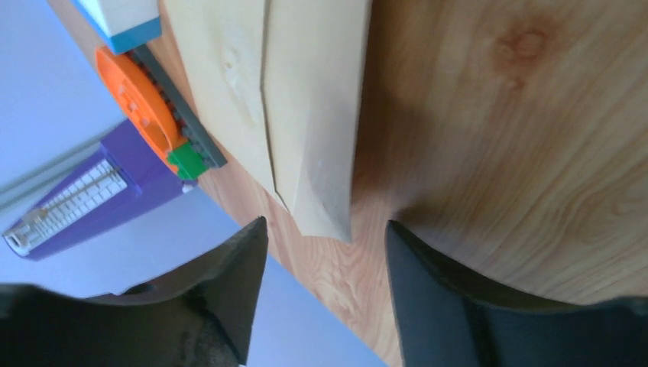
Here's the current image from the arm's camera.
Need depth of the surface at (40, 155) from the camera. Measure in inches. Answer: 21.5
Tell me how far it is between the surface at (567, 57) and the surface at (430, 48). Measure in inches. Answer: 1.2
What's the range from the camera to the surface at (585, 202)? Measure in inches. Answer: 3.1
Could you estimate how far the surface at (445, 160) is from the camera? Measure in inches. Answer: 4.1
